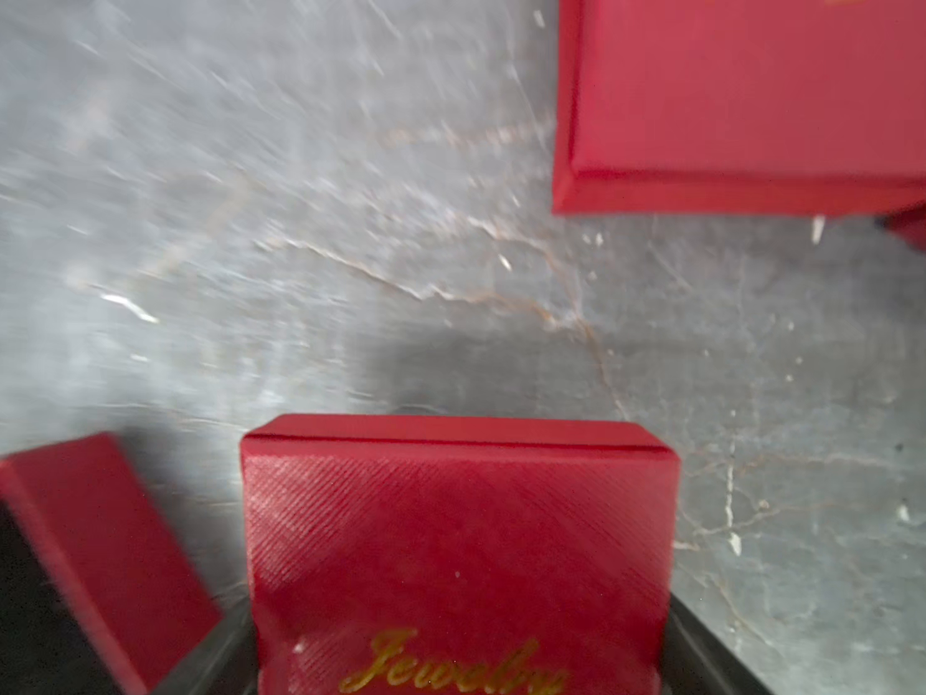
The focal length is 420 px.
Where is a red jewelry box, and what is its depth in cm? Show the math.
Position in the image: (459, 551)
Edge pixels: (250, 581), (667, 581)
Span in pixels = 667 − 250 = 417 px
True span ≈ 8.0 cm
Distance from the camera = focal length × true span ÷ span in pixels = 420 × 8.0 ÷ 417 = 8.1 cm
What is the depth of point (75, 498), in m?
0.109
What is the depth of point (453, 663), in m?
0.081
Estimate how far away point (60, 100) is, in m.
0.128
